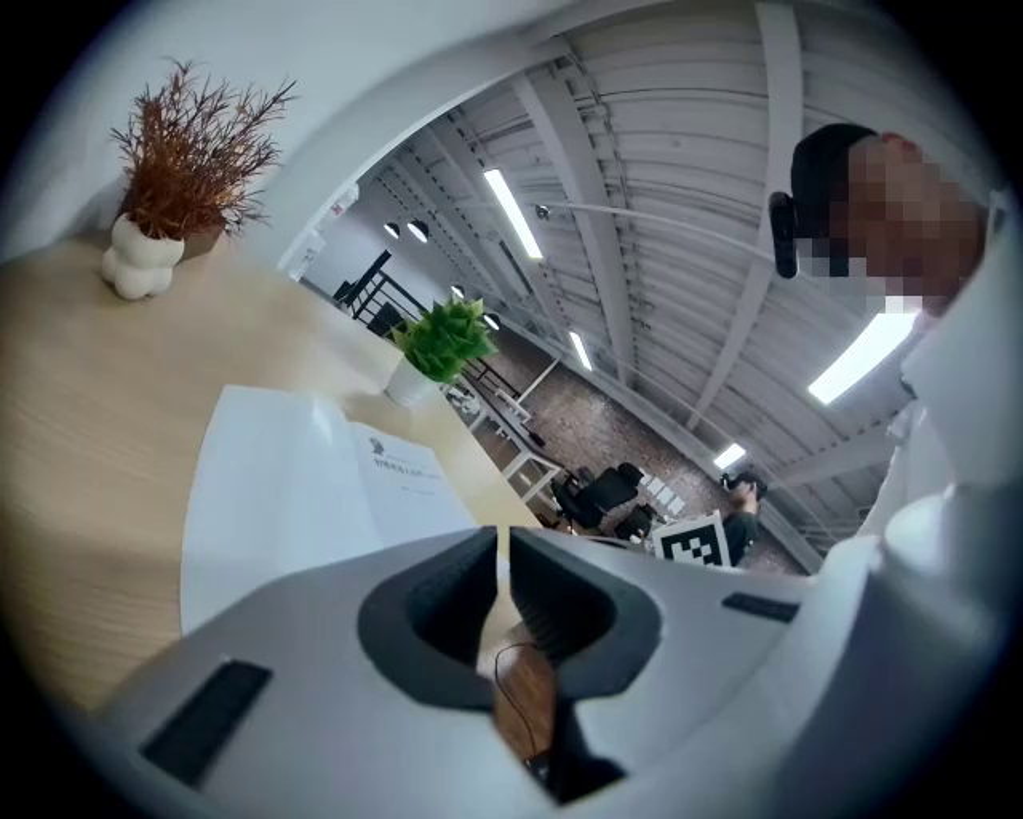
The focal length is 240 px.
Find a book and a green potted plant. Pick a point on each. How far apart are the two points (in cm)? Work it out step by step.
Book: at (298, 482), depth ≈ 17.3 cm
Green potted plant: at (446, 339), depth ≈ 49.7 cm
Offset in the image plane ≈ 22.1 cm
Depth offset = 49.7 - 17.3 = 32.4 cm
Total distance = √(offset in the image plane² + depth offset²) = √(22.1² + 32.4²) = 39.2 cm
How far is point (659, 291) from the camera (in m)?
2.323
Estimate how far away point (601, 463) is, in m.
4.131
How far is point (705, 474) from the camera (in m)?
3.522
